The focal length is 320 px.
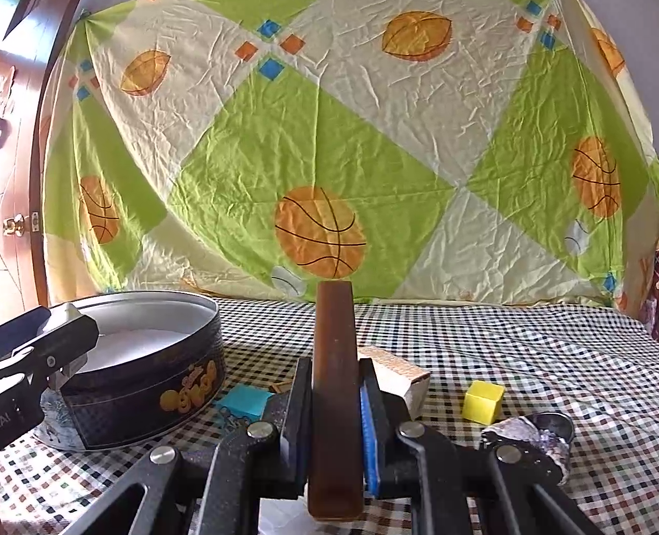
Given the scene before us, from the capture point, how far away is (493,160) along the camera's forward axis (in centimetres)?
47.8

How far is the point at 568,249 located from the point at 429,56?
1.431 feet

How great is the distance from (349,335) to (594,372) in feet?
1.15

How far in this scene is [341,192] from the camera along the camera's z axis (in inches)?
20.55

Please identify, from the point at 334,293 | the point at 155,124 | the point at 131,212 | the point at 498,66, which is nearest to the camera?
the point at 334,293

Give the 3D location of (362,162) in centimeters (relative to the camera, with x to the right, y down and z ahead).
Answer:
(5.4, -17.6, 50.9)

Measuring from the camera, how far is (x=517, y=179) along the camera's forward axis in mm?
476

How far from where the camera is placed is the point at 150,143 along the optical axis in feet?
1.79

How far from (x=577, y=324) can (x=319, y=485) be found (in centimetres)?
51.1

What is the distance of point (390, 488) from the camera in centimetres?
6.1

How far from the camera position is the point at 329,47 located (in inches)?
18.91

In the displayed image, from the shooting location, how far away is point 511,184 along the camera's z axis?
0.48m

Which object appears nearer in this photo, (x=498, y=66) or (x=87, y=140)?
(x=498, y=66)

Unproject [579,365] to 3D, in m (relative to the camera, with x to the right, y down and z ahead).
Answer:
(0.307, 0.114, 0.288)

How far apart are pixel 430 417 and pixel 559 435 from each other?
0.11 metres

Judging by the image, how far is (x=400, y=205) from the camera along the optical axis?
0.51 metres

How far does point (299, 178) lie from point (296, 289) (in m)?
0.20

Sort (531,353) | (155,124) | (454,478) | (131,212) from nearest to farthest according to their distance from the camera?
(454,478), (531,353), (155,124), (131,212)

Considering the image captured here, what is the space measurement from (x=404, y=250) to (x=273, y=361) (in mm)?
294

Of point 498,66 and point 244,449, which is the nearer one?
point 244,449

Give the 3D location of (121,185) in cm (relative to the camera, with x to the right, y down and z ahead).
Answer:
(-45.6, -18.6, 57.7)

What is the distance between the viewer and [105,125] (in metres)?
0.56

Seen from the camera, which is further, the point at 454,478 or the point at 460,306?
the point at 460,306
